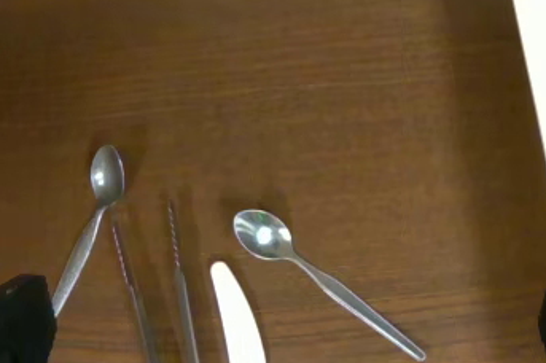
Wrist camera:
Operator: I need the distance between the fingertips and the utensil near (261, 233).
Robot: 0.242 m
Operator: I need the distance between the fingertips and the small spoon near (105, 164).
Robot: 0.291 m
